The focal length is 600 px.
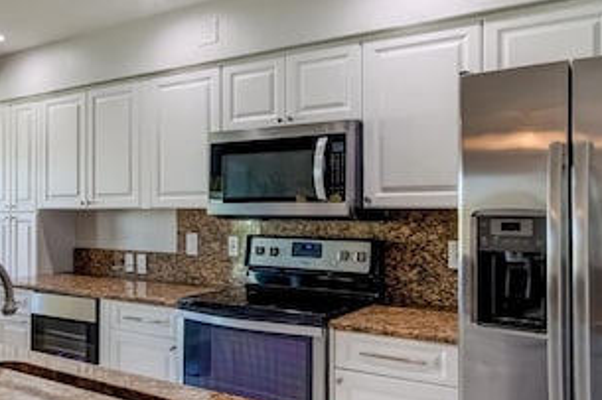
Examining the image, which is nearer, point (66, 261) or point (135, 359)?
point (135, 359)

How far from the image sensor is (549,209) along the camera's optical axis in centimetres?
185

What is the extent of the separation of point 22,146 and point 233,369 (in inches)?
94.2

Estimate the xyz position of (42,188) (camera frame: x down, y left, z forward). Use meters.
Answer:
(-0.08, 1.76, 3.89)

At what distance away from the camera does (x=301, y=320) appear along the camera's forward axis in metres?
2.54

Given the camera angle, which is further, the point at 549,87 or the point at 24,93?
the point at 24,93

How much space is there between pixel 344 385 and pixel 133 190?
172cm

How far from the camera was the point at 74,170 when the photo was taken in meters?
3.72

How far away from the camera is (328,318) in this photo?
8.32 feet

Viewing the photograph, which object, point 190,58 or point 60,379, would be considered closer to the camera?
point 60,379

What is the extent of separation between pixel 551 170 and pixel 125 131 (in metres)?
2.45

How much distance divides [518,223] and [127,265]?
2.73 metres

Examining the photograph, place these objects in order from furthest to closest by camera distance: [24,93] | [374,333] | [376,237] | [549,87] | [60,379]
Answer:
1. [24,93]
2. [376,237]
3. [374,333]
4. [549,87]
5. [60,379]

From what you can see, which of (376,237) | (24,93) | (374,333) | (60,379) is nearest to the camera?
(60,379)

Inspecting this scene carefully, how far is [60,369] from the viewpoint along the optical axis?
1383 millimetres

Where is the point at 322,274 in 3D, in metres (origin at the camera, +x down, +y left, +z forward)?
(0.38, -0.09, 3.11)

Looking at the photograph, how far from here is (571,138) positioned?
1861mm

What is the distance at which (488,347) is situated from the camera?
1991mm

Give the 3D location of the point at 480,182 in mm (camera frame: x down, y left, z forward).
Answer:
(-59, -556, 2018)

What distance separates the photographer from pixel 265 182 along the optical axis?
9.64 feet

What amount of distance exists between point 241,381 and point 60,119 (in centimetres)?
219

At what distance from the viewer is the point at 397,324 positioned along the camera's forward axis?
251 centimetres

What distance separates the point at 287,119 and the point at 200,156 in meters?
0.57
